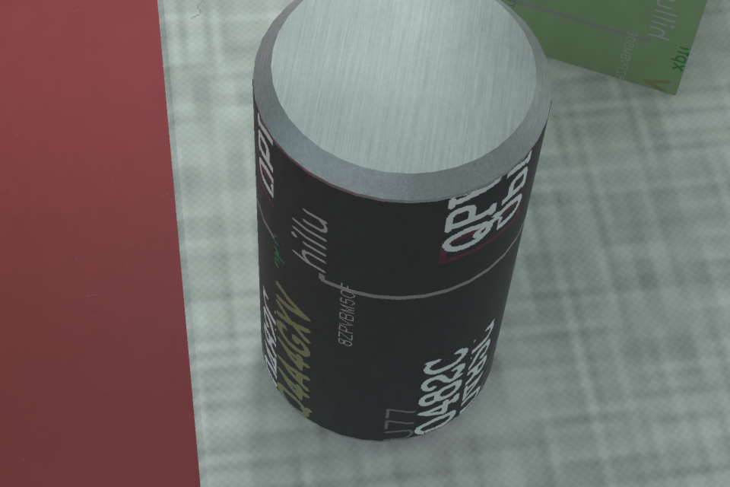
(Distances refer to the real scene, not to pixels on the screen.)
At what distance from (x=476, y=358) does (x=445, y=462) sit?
3.7 centimetres

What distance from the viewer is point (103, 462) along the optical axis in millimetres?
1182

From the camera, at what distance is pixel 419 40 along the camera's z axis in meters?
0.335

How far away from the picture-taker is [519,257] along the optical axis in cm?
45.1

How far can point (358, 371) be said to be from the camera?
0.379 meters

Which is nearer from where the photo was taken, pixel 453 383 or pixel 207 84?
pixel 453 383

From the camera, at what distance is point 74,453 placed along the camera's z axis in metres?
1.185

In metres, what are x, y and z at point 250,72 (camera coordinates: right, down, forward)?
(-0.037, -0.055, 0.486)

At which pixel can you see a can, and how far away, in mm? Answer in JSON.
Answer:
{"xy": [391, 203], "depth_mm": 317}

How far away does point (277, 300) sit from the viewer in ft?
1.239

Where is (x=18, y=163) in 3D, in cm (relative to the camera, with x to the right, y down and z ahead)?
(-30.5, -7.0, 133.6)

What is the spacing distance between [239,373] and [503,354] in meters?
0.075

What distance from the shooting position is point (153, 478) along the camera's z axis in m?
1.176

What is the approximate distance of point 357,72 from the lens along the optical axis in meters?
0.329

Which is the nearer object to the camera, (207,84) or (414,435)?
(414,435)

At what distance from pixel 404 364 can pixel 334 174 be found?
0.075 meters

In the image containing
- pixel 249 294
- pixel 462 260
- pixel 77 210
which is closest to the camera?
pixel 462 260

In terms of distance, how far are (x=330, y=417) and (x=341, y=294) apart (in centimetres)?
6.4
